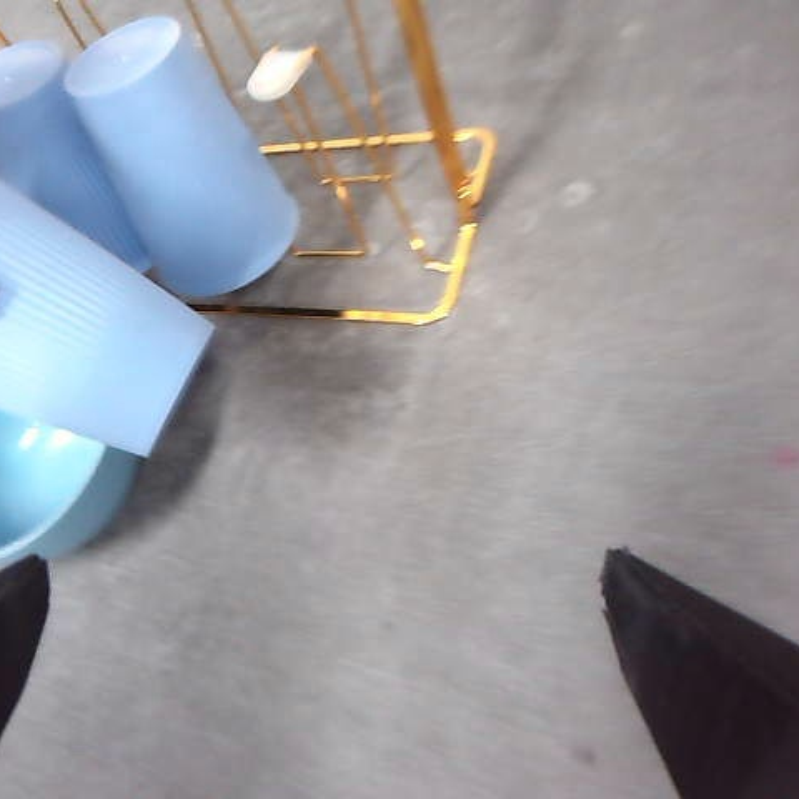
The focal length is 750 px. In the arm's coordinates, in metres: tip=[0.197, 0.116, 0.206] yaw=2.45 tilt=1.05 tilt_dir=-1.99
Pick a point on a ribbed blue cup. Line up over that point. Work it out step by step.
Ribbed blue cup: pixel (9, 99)
Going straight down, the gripper lands at: (554, 766)
Offset right in the picture ≈ -0.165 m
Offset up in the picture ≈ 0.259 m
Picture right, in the arm's axes = (cos(yaw), sin(yaw)) = (cos(2.45), sin(2.45)) = (-0.770, 0.638)
Picture up, in the arm's axes = (-sin(yaw), cos(yaw)) = (-0.638, -0.770)
Move = offset right * picture right + offset up * picture up = -0.165 * (-0.770, 0.638) + 0.259 * (-0.638, -0.770) = (-0.038, -0.305) m
Goal = tip + move = (0.197, 0.116) + (-0.038, -0.305) = (0.159, -0.189) m
Distance to move = sqrt((-0.038)^2 + (-0.305)^2) = 0.307 m
Lined up before the move (within 0.02 m)? 0.307 >= 0.02, so no
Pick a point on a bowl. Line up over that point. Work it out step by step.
Bowl: pixel (5, 486)
Going straight down, the gripper lands at: (554, 766)
Offset right in the picture ≈ -0.258 m
Offset up in the picture ≈ 0.147 m
Picture right, in the arm's axes = (cos(yaw), sin(yaw)) = (cos(2.45), sin(2.45)) = (-0.770, 0.638)
Picture up, in the arm's axes = (-sin(yaw), cos(yaw)) = (-0.638, -0.770)
Move = offset right * picture right + offset up * picture up = -0.258 * (-0.770, 0.638) + 0.147 * (-0.638, -0.770) = (0.105, -0.278) m
Goal = tip + move = (0.197, 0.116) + (0.105, -0.278) = (0.302, -0.162) m
Distance to move = sqrt(0.105^2 + (-0.278)^2) = 0.297 m
Lined up before the move (within 0.02 m)? 0.297 >= 0.02, so no
